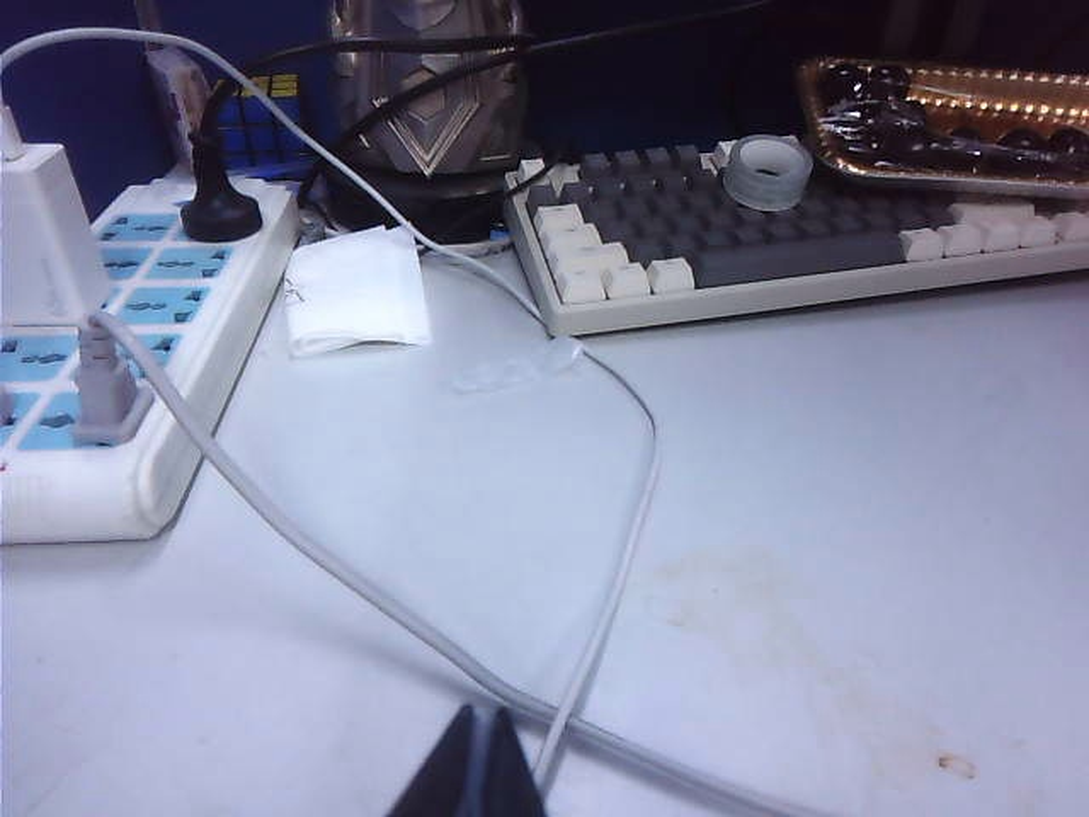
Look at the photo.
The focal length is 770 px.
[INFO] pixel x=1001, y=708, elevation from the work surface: 0 in
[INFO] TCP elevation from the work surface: 5 in
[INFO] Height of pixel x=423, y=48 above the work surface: 4 in
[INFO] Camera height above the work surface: 8 in
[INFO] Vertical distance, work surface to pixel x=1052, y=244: 1 in
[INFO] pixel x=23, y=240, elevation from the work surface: 3 in
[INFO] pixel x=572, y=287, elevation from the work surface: 1 in
